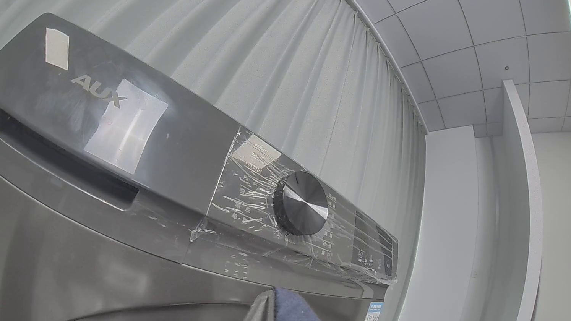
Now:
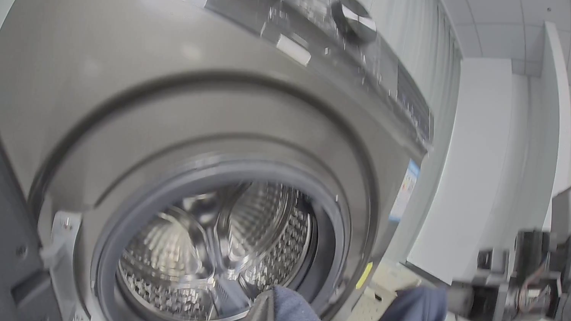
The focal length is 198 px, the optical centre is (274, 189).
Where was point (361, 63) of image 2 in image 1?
[307, 250]
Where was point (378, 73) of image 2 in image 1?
[329, 248]
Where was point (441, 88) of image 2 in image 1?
[408, 169]
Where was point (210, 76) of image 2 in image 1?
[132, 307]
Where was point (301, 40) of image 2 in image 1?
[233, 251]
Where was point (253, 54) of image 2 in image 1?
[175, 283]
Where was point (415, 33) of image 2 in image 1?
[381, 123]
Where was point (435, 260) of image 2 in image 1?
out of view
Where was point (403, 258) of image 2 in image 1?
out of view
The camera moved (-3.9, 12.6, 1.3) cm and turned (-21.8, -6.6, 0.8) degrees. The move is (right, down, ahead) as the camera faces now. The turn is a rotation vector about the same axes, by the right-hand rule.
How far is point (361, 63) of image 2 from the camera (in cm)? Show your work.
Match in image 1: (307, 250)
Lens distortion: too large to triangulate
Depth by eye ≈ 18.5 cm
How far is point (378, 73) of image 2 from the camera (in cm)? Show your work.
Match in image 1: (329, 248)
Lens distortion: too large to triangulate
Depth by eye ≈ 20.4 cm
